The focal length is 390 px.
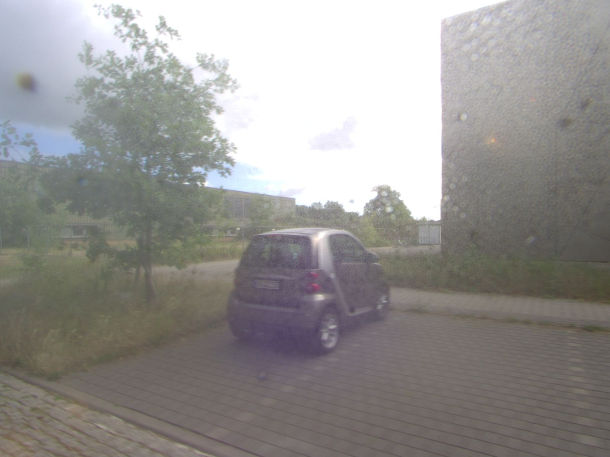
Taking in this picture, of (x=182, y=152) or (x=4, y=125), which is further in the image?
(x=182, y=152)

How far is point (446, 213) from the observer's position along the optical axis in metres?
16.3

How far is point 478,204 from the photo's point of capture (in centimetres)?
1559

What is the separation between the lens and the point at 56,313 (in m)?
6.68

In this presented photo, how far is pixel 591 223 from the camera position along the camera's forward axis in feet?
44.3

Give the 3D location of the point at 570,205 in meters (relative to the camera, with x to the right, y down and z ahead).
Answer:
(9.80, -0.82, 13.89)

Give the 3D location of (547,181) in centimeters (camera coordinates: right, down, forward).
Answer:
(915, -169, 1427)

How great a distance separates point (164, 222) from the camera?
7801 mm

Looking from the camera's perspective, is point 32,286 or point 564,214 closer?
point 32,286

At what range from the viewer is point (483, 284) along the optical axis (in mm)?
8675

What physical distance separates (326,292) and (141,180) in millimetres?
3439

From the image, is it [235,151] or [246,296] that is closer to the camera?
[246,296]

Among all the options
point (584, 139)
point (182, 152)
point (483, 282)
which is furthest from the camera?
point (584, 139)

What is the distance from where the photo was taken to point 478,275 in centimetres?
889

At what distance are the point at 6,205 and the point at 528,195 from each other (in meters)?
41.8

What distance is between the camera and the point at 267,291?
16.7ft

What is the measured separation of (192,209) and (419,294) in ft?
17.0

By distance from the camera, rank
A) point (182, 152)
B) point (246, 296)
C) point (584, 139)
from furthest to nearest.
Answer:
point (584, 139), point (182, 152), point (246, 296)

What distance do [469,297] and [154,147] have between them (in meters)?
6.88

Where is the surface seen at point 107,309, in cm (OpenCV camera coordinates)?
(-336, 133, 671)

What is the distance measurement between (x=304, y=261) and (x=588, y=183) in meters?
13.6

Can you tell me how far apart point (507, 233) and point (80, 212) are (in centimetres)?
1440

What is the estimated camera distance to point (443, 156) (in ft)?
53.8
